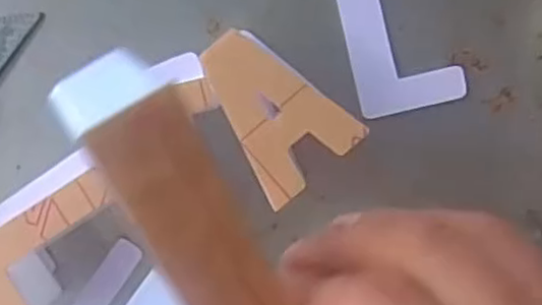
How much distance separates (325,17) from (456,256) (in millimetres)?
242

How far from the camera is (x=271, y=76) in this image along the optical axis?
0.344 metres

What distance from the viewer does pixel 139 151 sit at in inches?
5.44

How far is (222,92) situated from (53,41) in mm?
112

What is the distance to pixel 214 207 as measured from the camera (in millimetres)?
150

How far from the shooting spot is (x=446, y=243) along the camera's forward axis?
0.161 meters

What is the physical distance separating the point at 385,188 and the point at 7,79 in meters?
0.218

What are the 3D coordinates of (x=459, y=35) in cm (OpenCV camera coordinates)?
(10.3, -6.5, 37.9)

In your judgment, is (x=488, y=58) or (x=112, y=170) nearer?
(x=112, y=170)

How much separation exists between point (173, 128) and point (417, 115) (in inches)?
10.28

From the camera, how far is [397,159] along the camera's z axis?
38.4 centimetres

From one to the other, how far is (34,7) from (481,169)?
26.4cm

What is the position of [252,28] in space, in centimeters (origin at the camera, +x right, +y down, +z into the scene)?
(-1.0, -6.8, 38.3)

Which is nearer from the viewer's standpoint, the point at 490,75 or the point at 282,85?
the point at 282,85

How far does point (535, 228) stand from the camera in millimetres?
385

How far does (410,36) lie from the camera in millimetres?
379

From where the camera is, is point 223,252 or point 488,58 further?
point 488,58

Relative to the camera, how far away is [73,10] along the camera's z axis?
1.272 feet

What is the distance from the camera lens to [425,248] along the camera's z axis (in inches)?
6.31

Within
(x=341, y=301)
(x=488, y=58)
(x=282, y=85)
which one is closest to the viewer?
(x=341, y=301)

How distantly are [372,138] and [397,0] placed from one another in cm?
7.7

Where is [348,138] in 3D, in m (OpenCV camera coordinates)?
(0.038, -0.007, 0.342)

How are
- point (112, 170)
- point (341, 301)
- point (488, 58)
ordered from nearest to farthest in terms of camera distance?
point (112, 170)
point (341, 301)
point (488, 58)
